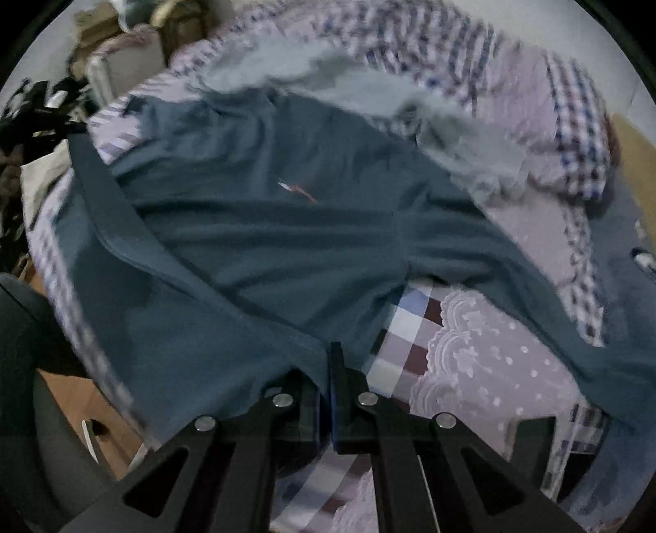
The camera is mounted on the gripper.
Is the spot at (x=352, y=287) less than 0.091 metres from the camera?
no
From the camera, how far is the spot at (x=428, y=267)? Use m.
0.230 metres or so.
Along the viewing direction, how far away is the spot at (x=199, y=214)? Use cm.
Close to 24.3 centimetres.
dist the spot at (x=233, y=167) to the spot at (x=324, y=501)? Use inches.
Somewhere around 14.7 inches.
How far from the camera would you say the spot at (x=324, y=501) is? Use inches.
Close to 5.8 inches.
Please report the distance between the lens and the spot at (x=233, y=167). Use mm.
Roughly 286 millimetres.
